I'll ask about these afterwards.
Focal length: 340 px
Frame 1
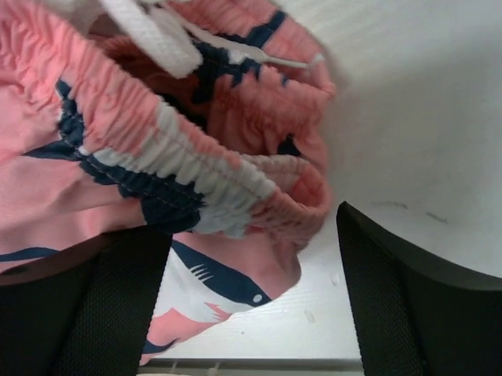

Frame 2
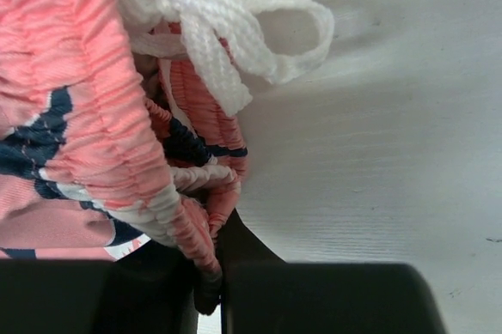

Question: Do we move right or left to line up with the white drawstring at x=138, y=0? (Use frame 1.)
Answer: For the white drawstring at x=138, y=0, it's left.

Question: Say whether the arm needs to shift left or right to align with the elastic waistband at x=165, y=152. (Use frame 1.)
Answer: Pretty sure it's left.

